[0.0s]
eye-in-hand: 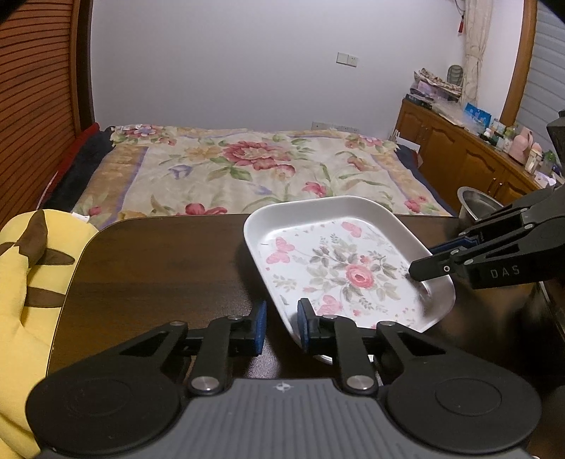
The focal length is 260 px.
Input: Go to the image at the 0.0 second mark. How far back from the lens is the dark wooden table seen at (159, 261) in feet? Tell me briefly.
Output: It's roughly 0.6 feet from the lens.
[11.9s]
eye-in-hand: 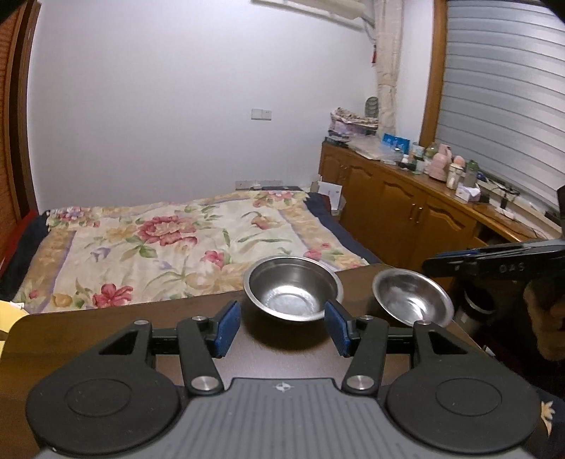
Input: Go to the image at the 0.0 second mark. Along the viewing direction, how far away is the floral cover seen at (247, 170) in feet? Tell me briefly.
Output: Roughly 2.8 feet from the viewpoint.
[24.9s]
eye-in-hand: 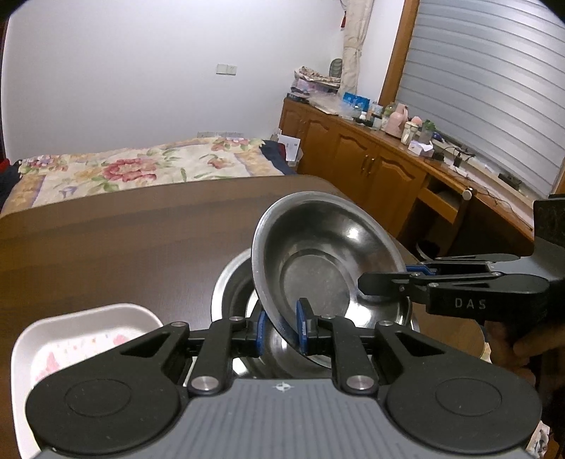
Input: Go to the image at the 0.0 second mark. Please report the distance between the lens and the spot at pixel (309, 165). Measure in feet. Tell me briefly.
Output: 3.1 feet.
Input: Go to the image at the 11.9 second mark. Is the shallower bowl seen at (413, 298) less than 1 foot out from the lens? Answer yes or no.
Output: No
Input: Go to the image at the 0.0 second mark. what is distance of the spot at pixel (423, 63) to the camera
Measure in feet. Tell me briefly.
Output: It's about 5.2 feet away.
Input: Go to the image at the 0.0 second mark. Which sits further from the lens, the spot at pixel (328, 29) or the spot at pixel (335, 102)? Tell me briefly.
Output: The spot at pixel (335, 102) is the more distant one.
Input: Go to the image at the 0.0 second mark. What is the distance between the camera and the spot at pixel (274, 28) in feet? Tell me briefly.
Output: Approximately 4.4 feet.
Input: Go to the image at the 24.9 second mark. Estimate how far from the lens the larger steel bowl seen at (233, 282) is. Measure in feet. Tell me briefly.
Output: Roughly 0.7 feet from the viewpoint.
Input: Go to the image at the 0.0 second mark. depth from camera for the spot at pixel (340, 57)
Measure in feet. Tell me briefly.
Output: 5.1 feet.
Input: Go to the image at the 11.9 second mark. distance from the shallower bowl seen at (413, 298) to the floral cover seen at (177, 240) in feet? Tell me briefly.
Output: Somewhere around 2.8 feet.
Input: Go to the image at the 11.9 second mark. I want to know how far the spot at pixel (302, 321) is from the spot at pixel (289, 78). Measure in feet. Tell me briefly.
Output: That's roughly 6.8 feet.
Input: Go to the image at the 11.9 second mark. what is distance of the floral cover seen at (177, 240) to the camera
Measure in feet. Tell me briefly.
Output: It's 3.2 feet away.
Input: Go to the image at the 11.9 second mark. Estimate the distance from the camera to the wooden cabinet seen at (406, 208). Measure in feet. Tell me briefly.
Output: I'd say 4.7 feet.
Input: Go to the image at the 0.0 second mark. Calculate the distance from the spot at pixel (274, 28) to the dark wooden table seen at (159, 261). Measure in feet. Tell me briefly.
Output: ~6.2 feet
